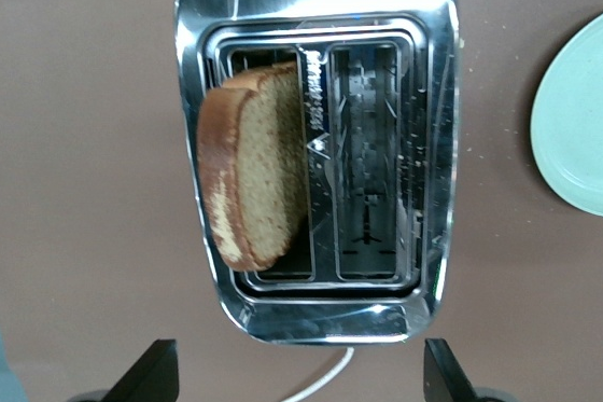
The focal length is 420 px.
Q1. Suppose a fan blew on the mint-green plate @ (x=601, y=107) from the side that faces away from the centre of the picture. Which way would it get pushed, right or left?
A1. left

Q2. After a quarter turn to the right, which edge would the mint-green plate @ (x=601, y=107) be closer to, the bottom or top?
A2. bottom

